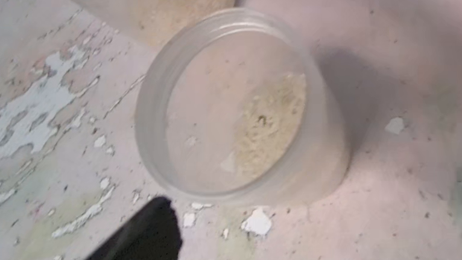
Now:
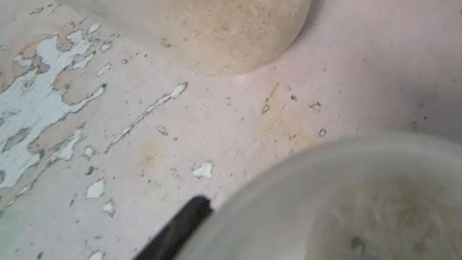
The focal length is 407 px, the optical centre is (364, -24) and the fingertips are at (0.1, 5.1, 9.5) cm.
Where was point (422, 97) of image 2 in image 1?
[310, 48]
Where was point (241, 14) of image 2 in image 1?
[188, 12]
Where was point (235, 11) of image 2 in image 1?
[184, 11]
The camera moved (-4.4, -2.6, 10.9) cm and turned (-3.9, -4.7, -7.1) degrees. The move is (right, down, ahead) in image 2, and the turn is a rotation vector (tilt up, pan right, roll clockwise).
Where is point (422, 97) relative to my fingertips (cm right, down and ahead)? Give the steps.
Match in image 1: (310, 48)
Lens distortion: small
Corrected for the turn = (310, 48) rotated by (3.9, 4.7, 7.1) degrees = (337, 14)
Disparity in x = 337 - 422 = -85 px
Pixels from centre = 337 - 364 = -27 px
Depth = (focal length * move right - pixels from centre * move ahead) / disparity = (407 * (-4.4) - (-27) * 10.9) / (-85) = (-1790.8 - (-294.3)) / (-85) = -1496.5 / (-85) = 17.6 cm
Right of the camera: about 2.5 cm
Down from the camera: about 4.8 cm
From the fingertips = (right, down, depth) - fingertips = (2.5, 4.8, 17.6) - (0.1, 5.1, 9.5) = (2.4, -0.3, 8.1) cm
Would closing now pinch that exact spot? no
